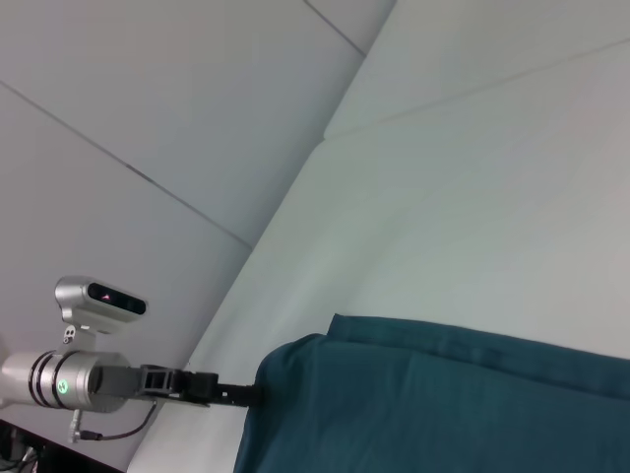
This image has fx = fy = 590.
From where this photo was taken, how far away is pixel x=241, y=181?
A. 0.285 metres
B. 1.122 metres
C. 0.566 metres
B.
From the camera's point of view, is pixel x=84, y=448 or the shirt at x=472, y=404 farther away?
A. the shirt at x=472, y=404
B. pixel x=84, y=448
B.
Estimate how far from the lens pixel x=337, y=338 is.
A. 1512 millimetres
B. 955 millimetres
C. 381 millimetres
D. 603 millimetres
D.
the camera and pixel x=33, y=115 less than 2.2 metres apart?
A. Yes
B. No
A.
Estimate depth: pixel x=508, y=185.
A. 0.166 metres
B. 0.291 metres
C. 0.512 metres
C.
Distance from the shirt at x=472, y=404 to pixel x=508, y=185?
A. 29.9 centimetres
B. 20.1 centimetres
B.
